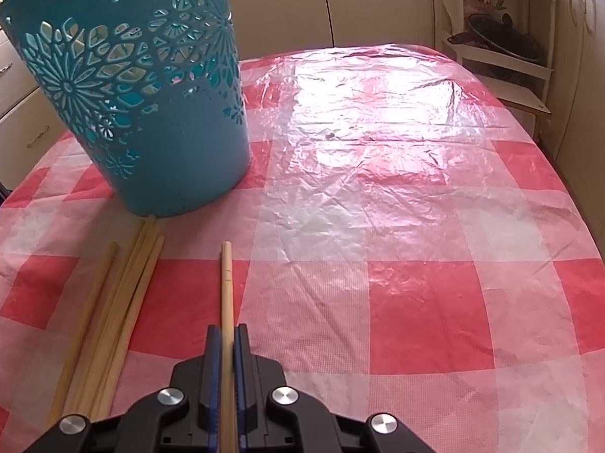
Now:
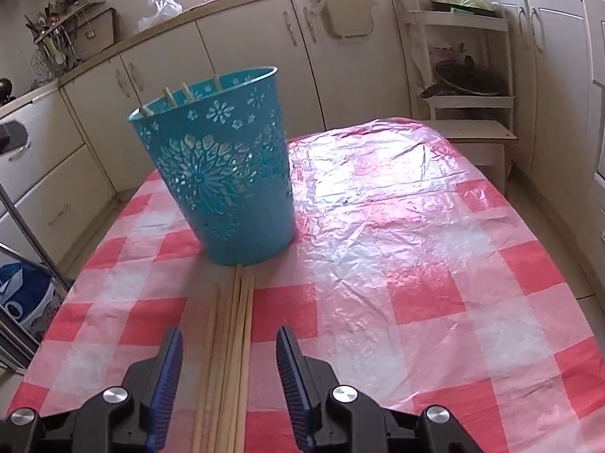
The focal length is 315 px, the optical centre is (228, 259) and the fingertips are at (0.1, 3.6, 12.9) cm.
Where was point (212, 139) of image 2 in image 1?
[76, 23]
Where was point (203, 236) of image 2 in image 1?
[104, 171]
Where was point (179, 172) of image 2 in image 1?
[47, 81]
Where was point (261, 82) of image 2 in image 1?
out of view
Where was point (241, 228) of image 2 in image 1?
[144, 163]
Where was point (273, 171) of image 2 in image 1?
[194, 71]
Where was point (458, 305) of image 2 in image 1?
[483, 354]
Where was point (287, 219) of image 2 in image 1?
[229, 151]
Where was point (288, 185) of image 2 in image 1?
[228, 99]
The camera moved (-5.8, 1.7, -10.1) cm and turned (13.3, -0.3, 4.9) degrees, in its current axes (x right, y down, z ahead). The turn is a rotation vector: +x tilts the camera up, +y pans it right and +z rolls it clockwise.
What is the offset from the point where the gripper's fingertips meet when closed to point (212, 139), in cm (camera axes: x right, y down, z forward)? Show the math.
Match in image 1: (76, 23)
Lens distortion: too large to triangulate
Depth ≈ 21.2 cm
Right of the camera ≈ -1.1 cm
Down from the camera ≈ -8.5 cm
Offset = (right, down, depth) − fingertips = (-1.1, -8.5, 21.2) − (0.1, 3.6, 12.9) = (-1.2, -12.1, 8.3) cm
Between the fingers? no
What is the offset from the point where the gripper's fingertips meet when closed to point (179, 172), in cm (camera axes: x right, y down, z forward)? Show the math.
Match in image 1: (47, 81)
Lens distortion: too large to triangulate
Depth ≈ 23.7 cm
Right of the camera ≈ -3.8 cm
Down from the camera ≈ -6.8 cm
Offset = (right, down, depth) − fingertips = (-3.8, -6.8, 23.7) − (0.1, 3.6, 12.9) = (-3.9, -10.4, 10.8) cm
Between the fingers? no
